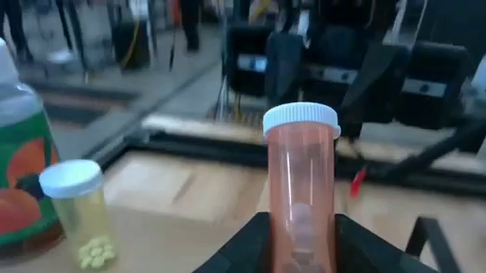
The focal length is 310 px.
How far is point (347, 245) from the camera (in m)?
0.085
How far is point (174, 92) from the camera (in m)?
3.234
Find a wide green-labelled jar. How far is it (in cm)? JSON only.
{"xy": [1, 161], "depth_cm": 14.6}
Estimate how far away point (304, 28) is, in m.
0.242
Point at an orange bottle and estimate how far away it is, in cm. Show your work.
Pixel: (301, 180)
Edges: (270, 203), (333, 203)
Size in the image = 333 - 270 = 63 px
Real size ≈ 2.0 cm
Depth = focal length × real size / size in the image = 310 × 2.0 / 63 = 9.8 cm
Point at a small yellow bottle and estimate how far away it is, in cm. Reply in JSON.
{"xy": [81, 214], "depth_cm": 15.4}
